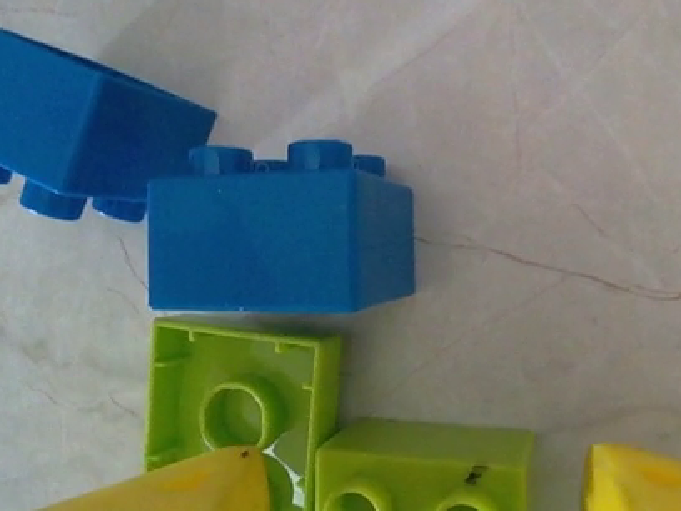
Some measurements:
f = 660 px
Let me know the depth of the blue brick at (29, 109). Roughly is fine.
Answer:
Depth: 4 inches.
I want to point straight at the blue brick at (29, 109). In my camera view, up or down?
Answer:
Should be up.
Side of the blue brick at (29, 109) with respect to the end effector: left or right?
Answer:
My answer: left.
